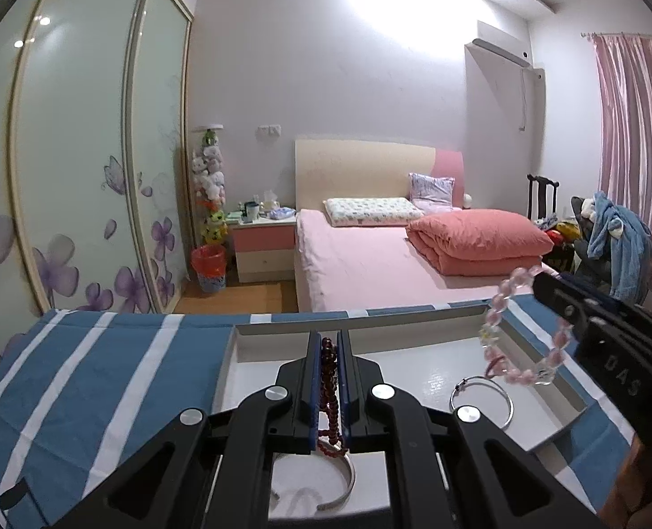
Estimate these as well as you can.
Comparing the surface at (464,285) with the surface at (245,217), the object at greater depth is the surface at (245,217).
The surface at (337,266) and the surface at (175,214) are 1.32 m apart.
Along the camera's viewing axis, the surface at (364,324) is 0.31 m out.
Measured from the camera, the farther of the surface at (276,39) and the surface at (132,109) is the surface at (276,39).
